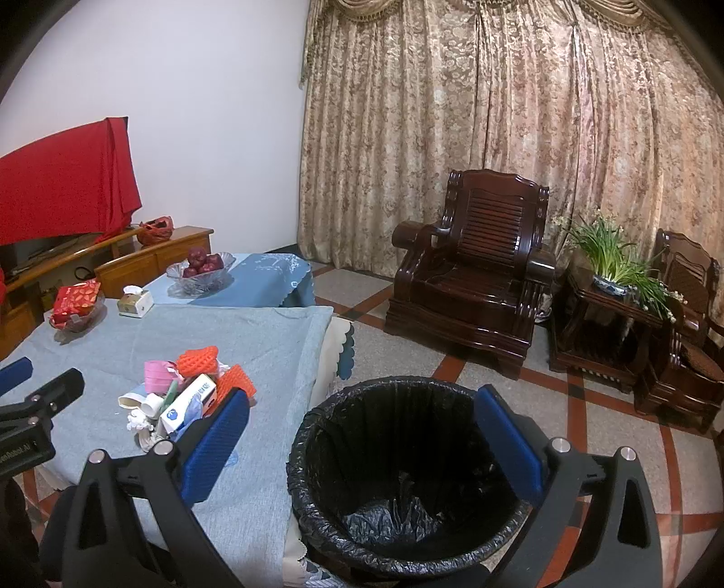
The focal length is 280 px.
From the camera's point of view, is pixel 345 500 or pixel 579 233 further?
pixel 579 233

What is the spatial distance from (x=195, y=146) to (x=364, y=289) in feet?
5.894

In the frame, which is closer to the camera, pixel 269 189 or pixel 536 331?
pixel 536 331

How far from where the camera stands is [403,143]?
1962 mm

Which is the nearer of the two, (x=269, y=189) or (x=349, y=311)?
(x=349, y=311)

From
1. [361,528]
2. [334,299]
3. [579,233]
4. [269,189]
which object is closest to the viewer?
[361,528]

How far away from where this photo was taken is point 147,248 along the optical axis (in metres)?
1.212

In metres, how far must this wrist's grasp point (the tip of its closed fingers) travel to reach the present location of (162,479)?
0.097

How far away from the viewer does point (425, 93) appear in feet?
5.506

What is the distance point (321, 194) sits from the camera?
2.521 m

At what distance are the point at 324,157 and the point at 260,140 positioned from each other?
24.98 inches

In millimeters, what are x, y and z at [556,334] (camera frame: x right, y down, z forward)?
(1161, 152, 1364)

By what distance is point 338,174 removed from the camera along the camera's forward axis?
2328 mm

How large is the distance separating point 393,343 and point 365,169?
1562 mm

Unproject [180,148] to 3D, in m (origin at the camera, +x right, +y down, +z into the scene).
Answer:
(-1.335, -1.184, 1.473)

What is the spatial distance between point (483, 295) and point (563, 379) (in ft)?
2.242

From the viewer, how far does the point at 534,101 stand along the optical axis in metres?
1.251

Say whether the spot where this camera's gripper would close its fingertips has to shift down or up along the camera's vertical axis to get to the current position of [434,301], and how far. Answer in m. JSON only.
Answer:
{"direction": "up", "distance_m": 0.070}

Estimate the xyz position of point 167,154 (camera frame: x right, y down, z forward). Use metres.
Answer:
(-1.393, -1.106, 1.402)

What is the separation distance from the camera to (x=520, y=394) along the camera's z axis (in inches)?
44.39

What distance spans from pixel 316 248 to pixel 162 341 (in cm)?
228.0

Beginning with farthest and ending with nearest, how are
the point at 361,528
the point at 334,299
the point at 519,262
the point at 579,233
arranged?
the point at 334,299 → the point at 519,262 → the point at 579,233 → the point at 361,528

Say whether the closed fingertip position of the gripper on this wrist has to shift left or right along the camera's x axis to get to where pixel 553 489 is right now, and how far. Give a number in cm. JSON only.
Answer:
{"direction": "right", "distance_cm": 5.0}

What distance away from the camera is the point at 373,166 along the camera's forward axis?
216.5 centimetres

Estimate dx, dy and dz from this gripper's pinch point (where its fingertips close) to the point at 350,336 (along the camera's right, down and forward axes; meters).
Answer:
(-0.033, 0.038, 0.620)

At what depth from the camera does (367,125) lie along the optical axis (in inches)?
79.70

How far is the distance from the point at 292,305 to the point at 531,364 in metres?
1.307
